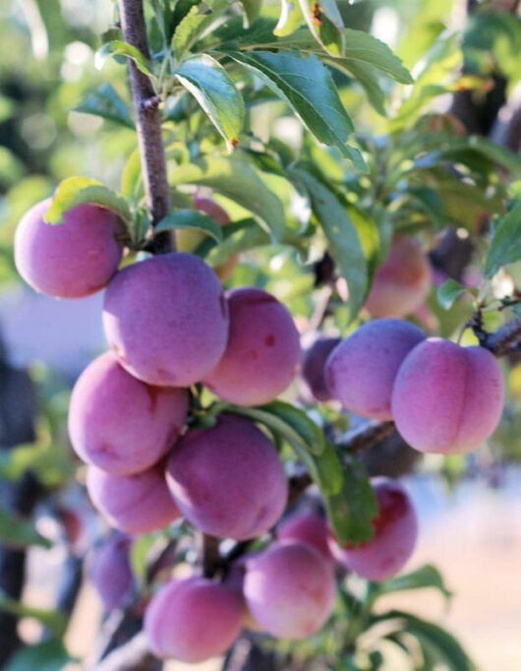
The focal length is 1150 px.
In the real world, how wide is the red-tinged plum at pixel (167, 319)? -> 5.0 centimeters
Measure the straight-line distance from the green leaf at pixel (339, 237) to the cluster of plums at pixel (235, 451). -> 10.1 centimeters
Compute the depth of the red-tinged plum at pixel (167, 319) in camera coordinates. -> 43.2 centimeters
